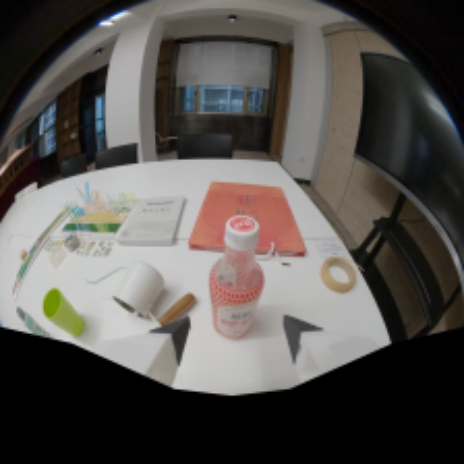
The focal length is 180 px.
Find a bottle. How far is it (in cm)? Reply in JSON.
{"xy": [235, 282], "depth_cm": 17.5}
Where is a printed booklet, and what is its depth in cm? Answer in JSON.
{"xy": [152, 220], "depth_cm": 49.9}
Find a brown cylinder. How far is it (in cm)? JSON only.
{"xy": [177, 307], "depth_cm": 29.0}
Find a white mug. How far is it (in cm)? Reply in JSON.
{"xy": [139, 284], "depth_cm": 26.8}
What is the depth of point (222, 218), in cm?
52.0
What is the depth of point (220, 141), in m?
1.385
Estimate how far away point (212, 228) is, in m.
0.479
